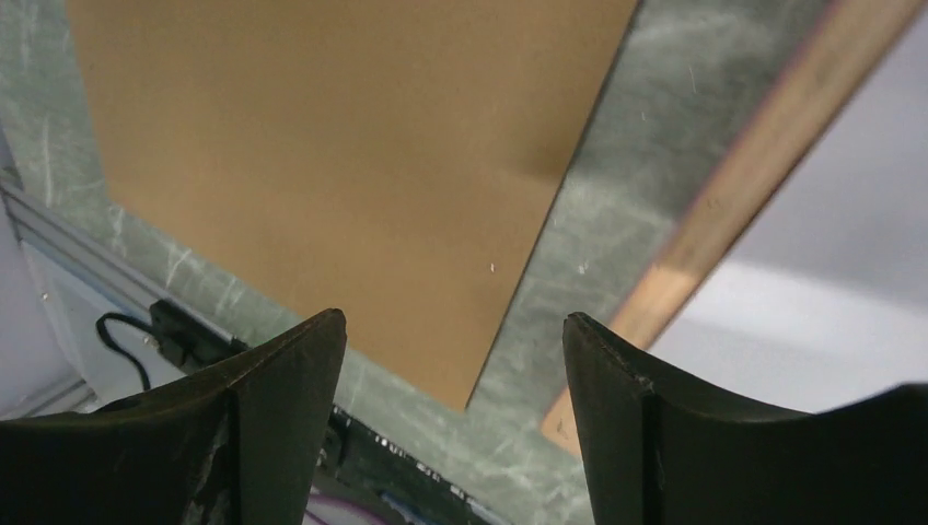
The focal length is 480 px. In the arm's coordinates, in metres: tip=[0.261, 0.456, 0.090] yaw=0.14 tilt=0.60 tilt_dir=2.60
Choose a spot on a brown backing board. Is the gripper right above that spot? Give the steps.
Brown backing board: at (861, 26)
Where the gripper would land: (538, 232)
Offset right in the picture ≈ 0.086 m
Offset up in the picture ≈ 0.083 m
Picture right, in the arm's axes = (cos(yaw), sin(yaw)) = (cos(0.14), sin(0.14)) = (0.990, 0.140)
Picture up, in the arm's axes = (-sin(yaw), cos(yaw)) = (-0.140, 0.990)
Move = offset right × picture right + offset up × picture up = 0.086 × (0.990, 0.140) + 0.083 × (-0.140, 0.990) = (0.074, 0.094) m
Goal = tip + move = (0.261, 0.456) + (0.074, 0.094) = (0.335, 0.550) m
Distance to move = √(0.074² + 0.094²) = 0.120 m
Lined up (within 0.02 m)? 0.120 ≥ 0.02, so no
